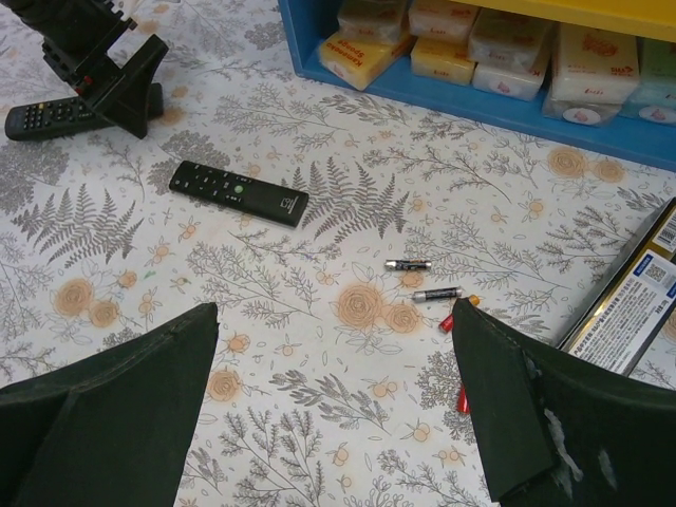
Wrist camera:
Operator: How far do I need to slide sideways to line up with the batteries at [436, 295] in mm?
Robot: 90 millimetres right
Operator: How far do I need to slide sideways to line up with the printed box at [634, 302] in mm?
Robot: 235 millimetres right
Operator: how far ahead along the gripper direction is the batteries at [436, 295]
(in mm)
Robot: 135 millimetres
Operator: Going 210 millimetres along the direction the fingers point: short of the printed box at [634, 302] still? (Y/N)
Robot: N
